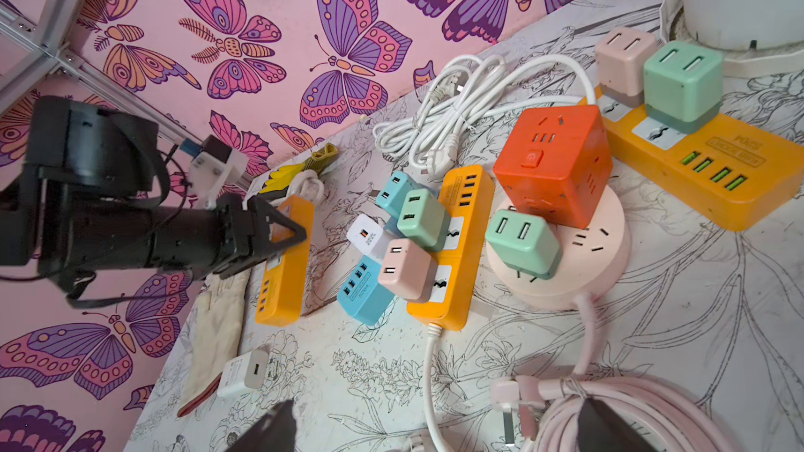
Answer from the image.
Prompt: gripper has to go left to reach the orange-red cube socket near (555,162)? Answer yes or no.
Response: no

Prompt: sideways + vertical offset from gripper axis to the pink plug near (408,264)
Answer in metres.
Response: 0.026 metres to the left / 0.049 metres down

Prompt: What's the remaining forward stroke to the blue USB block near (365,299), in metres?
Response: roughly 0.212 metres

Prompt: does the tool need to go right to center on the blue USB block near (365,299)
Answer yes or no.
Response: no

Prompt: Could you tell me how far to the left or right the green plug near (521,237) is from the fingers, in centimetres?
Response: 5.5 centimetres to the right

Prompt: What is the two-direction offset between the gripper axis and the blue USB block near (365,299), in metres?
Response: 0.079 metres to the left / 0.113 metres down

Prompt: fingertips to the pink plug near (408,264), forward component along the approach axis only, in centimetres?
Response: roughly 17.0 centimetres

